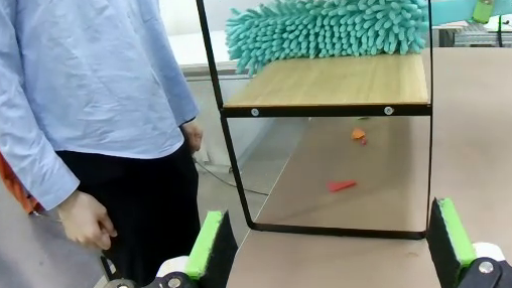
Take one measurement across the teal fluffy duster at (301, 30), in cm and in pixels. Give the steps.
Real size ≈ 24.8 cm
Edge pixels: (227, 40), (427, 14)
Size in pixels = √((427 - 227)² + (40 - 14)²) = 202 px
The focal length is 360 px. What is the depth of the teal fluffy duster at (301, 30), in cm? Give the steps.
Depth = focal length · real size / size in pixels = 360 · 24.8 / 202 = 44.2 cm
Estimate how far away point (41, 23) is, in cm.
40.5
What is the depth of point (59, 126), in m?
0.463
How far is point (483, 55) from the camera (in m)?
0.926
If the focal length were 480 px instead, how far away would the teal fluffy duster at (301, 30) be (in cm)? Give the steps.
Depth = focal length · real size / size in pixels = 480 · 24.8 / 202 = 58.9 cm
